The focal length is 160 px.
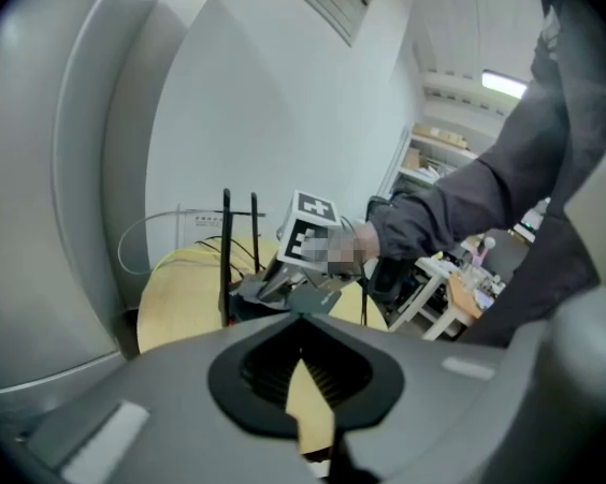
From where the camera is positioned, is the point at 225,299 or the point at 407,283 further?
the point at 407,283

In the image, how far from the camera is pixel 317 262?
0.202 metres

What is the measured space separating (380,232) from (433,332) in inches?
35.29

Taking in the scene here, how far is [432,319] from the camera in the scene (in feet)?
4.985

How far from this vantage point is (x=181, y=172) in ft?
1.133

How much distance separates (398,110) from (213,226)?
66.14 inches

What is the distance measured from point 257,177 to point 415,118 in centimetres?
219.1

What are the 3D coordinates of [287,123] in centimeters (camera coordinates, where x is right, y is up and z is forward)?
(-5.2, 41.0, 48.5)

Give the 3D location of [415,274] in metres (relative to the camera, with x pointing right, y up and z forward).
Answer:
(0.854, -0.247, 1.089)

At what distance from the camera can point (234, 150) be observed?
418 millimetres

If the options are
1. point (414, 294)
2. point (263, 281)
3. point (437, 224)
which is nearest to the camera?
point (437, 224)

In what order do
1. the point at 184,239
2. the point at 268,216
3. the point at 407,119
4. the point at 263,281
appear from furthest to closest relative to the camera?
the point at 407,119
the point at 268,216
the point at 184,239
the point at 263,281

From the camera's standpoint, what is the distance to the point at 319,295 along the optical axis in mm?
359

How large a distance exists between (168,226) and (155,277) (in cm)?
18.9

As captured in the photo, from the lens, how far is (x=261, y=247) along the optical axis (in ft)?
1.783

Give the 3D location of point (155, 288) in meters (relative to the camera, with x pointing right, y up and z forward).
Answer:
(-0.290, -0.093, 0.245)

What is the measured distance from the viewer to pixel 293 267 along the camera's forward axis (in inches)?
8.89

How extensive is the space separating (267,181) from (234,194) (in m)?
0.128

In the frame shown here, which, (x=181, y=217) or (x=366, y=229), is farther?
(x=181, y=217)

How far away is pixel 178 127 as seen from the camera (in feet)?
0.930

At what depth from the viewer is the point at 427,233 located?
0.200 meters

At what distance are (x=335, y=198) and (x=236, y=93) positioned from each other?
0.726 m

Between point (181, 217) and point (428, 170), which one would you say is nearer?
point (181, 217)
